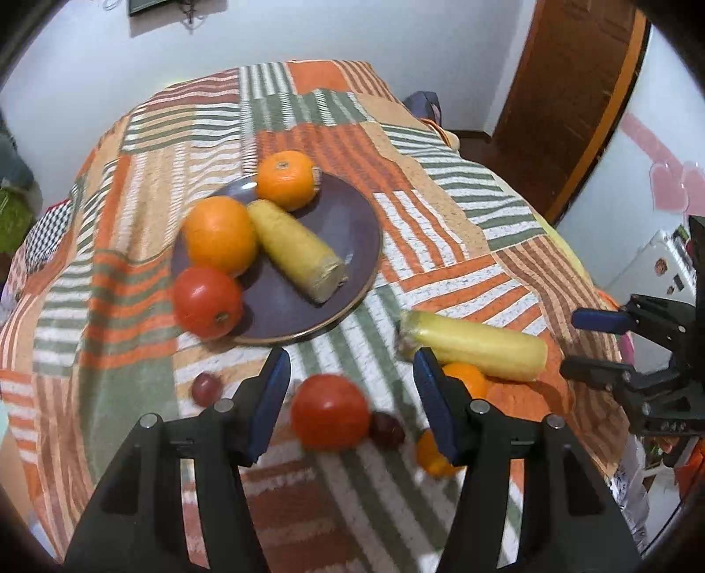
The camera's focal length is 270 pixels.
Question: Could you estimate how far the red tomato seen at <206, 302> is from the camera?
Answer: Roughly 6 in.

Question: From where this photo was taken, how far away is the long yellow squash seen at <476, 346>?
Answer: Roughly 6 in.

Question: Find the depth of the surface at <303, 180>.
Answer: Roughly 9 in.

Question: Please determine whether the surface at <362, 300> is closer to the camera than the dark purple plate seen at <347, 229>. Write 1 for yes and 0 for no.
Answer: 1

